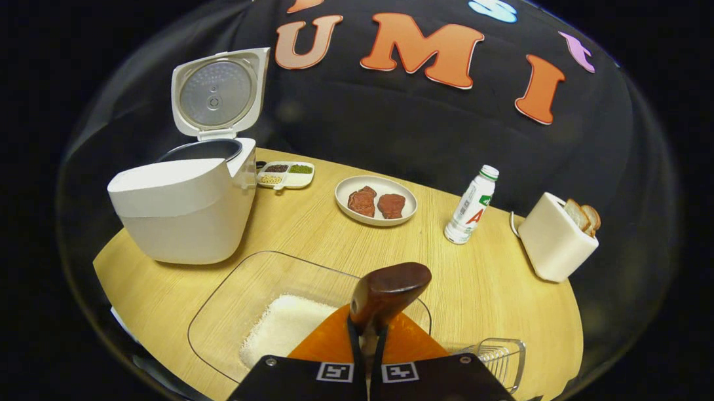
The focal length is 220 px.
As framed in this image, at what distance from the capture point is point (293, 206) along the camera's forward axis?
479 millimetres

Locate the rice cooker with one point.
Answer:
[184,200]

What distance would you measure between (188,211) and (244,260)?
145mm

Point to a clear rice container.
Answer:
[253,302]

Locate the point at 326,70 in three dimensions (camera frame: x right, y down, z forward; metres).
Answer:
(-0.114, -0.529, 0.611)

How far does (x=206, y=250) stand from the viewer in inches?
9.61

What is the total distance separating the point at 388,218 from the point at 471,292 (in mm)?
251

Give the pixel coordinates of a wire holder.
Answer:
[502,362]

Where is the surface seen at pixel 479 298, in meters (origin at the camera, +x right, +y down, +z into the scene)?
(0.209, 0.188, 0.277)

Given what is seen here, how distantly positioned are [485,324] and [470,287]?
8.8 centimetres

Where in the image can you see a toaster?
[555,237]

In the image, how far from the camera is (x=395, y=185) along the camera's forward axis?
584mm

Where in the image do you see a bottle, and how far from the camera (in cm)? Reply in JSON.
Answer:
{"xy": [471, 204], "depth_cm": 37.2}

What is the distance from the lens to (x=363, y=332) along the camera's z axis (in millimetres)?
97

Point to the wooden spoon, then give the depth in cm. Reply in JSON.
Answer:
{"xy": [384, 293], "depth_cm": 8.1}

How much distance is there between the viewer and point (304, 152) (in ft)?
2.765

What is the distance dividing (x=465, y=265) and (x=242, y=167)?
1.508ft

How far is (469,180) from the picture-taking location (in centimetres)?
67.3

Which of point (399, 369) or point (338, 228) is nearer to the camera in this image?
point (399, 369)

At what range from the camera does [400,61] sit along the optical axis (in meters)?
0.522

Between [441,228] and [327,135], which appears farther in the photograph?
[327,135]

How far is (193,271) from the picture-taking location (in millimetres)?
254
